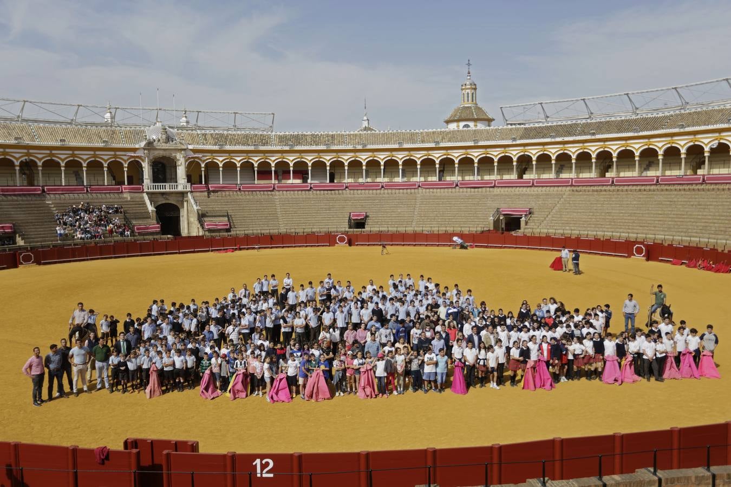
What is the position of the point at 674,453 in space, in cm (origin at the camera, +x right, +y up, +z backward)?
(512, -348, -897)

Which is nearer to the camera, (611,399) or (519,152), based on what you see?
(611,399)

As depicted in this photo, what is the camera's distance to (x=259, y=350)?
1354 cm

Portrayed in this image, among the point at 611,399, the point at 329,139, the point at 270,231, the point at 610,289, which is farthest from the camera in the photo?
the point at 329,139

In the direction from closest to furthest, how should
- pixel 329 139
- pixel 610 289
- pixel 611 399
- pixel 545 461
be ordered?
pixel 545 461 → pixel 611 399 → pixel 610 289 → pixel 329 139

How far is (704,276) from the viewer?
26.9m

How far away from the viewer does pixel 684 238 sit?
33.2 metres

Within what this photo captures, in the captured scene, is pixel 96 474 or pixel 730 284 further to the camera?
pixel 730 284

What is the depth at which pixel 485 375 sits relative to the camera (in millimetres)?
14117

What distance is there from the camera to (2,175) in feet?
156

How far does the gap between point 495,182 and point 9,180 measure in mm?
43948

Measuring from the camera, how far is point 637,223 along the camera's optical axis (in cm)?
3803

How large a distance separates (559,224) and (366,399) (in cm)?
3379

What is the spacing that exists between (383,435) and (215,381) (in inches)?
185

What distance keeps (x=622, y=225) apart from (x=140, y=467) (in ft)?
122

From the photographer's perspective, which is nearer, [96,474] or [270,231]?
[96,474]

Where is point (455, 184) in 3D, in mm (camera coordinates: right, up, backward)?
(8791, 5782, -52812)

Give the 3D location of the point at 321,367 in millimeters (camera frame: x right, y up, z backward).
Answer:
(-1043, -2938, -12805)

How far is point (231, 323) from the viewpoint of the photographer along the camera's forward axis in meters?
15.7

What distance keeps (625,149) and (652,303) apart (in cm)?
3225

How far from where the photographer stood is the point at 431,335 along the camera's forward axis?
13.9m

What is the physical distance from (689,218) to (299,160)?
36627 mm

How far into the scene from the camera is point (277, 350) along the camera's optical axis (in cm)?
1398
